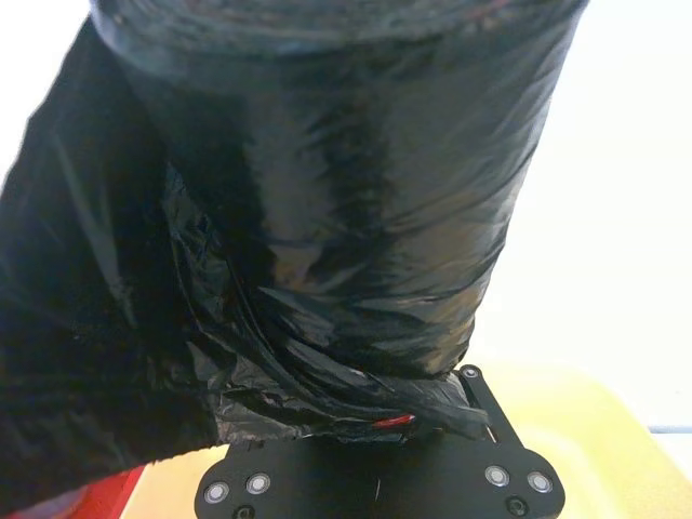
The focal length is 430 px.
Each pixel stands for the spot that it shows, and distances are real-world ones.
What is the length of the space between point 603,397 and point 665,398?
4.61 inches

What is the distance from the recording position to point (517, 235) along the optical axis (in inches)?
13.06

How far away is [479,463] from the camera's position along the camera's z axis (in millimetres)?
104

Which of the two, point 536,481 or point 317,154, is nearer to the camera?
point 317,154

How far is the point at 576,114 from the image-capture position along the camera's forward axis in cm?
28.3

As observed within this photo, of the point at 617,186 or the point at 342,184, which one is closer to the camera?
the point at 342,184

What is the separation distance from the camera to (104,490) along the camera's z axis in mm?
322

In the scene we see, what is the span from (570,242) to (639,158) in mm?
74

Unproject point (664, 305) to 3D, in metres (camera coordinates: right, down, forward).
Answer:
(0.270, 0.039, 0.358)

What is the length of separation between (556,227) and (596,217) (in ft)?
0.095

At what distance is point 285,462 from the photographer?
0.110 meters

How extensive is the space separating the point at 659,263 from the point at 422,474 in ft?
1.087

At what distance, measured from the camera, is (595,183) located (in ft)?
0.996

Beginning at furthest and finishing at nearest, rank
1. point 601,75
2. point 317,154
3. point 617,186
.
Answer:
point 617,186 > point 601,75 > point 317,154

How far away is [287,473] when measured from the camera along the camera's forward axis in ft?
0.352

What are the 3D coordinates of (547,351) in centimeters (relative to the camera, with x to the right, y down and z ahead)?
(18.3, 8.5, 38.7)

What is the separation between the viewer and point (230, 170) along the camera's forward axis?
0.217 ft

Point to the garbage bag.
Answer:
[325,216]
